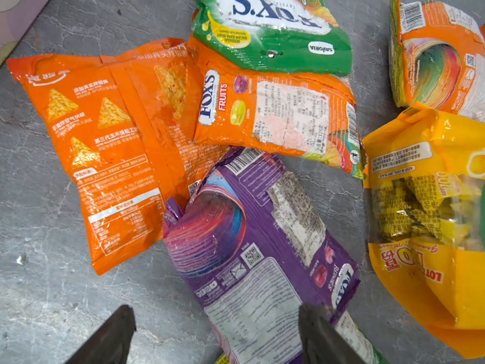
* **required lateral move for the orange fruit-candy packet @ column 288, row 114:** right
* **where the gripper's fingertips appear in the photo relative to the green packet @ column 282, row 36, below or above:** below
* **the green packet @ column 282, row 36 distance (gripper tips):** 18.9 centimeters
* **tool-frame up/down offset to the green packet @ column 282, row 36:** 10.9 centimeters up
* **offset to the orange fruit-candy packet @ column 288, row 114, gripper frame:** 5.9 centimeters to the right, 5.9 centimeters up and 11.5 centimeters forward
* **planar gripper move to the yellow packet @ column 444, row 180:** 16.9 centimeters to the right and 2.0 centimeters up
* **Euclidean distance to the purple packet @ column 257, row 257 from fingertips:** 6.0 centimeters
